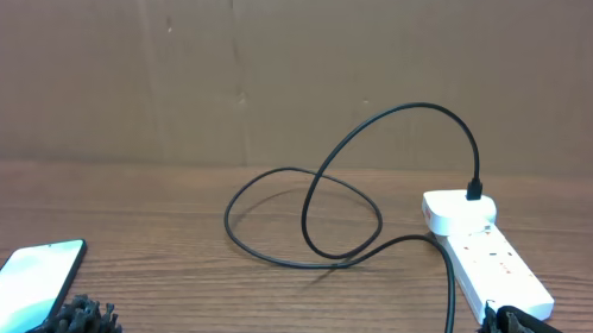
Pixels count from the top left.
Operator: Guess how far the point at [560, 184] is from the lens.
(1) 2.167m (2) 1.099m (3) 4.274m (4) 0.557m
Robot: (4) 0.557m
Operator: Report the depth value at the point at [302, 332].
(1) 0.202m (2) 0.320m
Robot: (2) 0.320m
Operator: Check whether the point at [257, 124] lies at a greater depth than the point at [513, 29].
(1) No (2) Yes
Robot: (2) Yes
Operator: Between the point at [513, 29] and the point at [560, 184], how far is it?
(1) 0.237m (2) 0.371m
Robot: (1) 0.237m
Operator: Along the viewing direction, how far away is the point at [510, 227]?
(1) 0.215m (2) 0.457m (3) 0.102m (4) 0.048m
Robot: (2) 0.457m
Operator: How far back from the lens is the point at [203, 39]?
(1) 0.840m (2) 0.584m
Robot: (2) 0.584m
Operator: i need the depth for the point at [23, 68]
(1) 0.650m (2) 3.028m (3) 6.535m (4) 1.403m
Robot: (1) 0.650m
